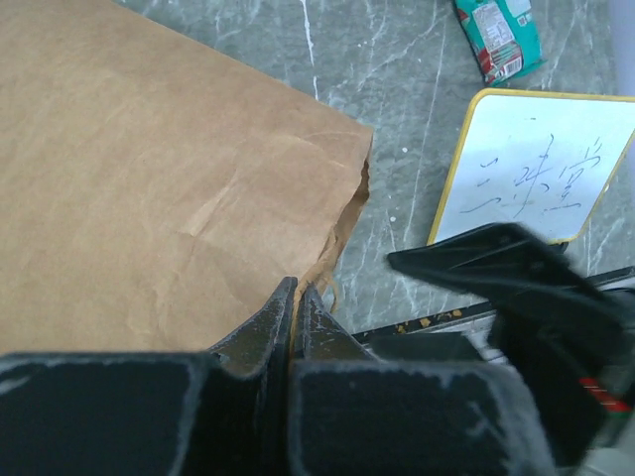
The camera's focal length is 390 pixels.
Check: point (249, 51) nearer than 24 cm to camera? no
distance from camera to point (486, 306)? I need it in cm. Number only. 56.1
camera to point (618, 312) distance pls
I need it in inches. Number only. 6.5
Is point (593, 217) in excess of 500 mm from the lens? yes
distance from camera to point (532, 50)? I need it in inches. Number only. 22.4
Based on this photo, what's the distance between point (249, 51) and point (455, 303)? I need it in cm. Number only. 41.7
